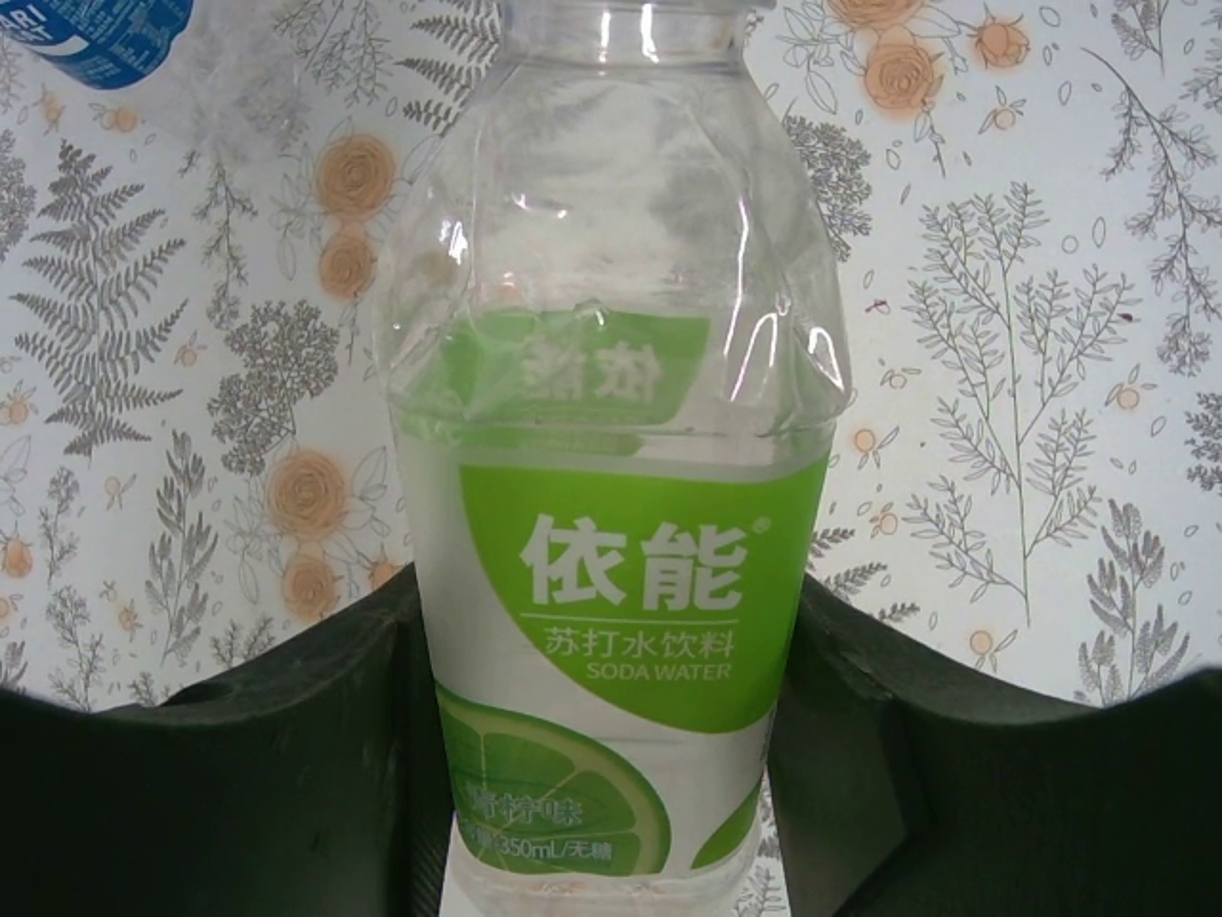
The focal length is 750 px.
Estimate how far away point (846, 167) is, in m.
0.301
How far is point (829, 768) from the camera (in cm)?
8.7
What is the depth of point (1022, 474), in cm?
28.5
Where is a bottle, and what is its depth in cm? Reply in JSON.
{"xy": [613, 363], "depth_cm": 8.5}
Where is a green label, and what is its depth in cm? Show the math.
Position in the image: (655, 587)
Endpoints: (501, 601), (797, 596)
Apparent size = √((797 − 501)² + (601 − 596)²) = 296 px
True size ≈ 3.8 cm
Distance = focal length × true size / apparent size = 750 × 3.8 / 296 = 9.6 cm
